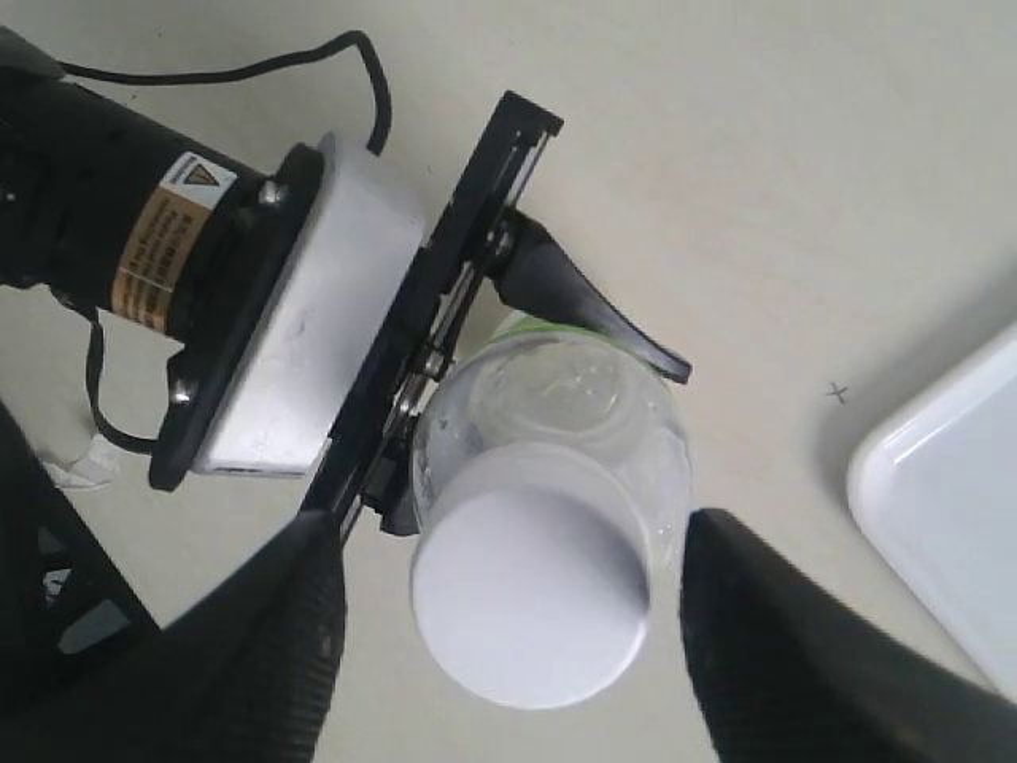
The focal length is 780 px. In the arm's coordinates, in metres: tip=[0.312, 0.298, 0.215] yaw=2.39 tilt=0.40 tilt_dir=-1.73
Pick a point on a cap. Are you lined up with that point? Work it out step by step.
Cap: pixel (528, 598)
Spot straight below the gripper: (523, 560)
Offset right in the image ≈ 0.001 m
Offset up in the image ≈ -0.006 m
Image right, in the arm's axes = (cos(yaw), sin(yaw)) = (cos(2.39), sin(2.39)) = (-0.731, 0.683)
Image up, in the arm's axes = (-sin(yaw), cos(yaw)) = (-0.683, -0.731)
Move = offset right × image right + offset up × image up = 0.001 × (-0.731, 0.683) + (-0.006) × (-0.683, -0.731) = (0.003, 0.005) m
Goal = tip + move = (0.312, 0.298) + (0.003, 0.005) = (0.315, 0.303) m
Distance to move = √(0.003² + 0.005²) = 0.006 m
Lined up (within 0.02 m)? 0.006 < 0.02, so yes
